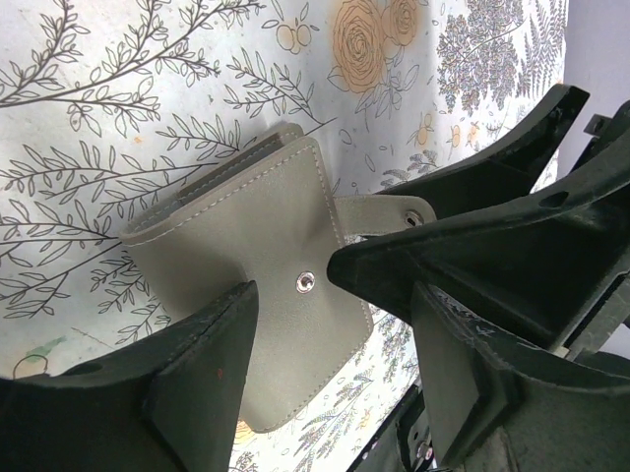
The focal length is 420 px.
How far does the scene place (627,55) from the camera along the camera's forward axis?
0.429 metres

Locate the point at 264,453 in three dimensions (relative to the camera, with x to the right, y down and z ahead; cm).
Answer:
(-2.4, 10.4, 20.1)

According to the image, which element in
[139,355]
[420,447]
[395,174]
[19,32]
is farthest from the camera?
[420,447]

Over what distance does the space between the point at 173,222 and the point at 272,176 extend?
0.118ft

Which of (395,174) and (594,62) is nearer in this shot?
(395,174)

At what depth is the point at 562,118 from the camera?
0.179 metres

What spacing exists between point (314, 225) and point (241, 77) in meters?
0.060

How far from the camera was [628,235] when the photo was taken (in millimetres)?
117

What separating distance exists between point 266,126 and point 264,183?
0.113 feet

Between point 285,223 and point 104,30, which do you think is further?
point 285,223

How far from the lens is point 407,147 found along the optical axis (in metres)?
0.246

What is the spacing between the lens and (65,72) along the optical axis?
116mm

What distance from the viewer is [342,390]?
9.49 inches

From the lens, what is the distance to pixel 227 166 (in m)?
0.155

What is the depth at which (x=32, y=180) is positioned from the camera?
0.377ft

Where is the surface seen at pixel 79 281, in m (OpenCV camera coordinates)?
(-0.069, 0.013, 0.128)

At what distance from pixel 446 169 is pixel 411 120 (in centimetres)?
6.2
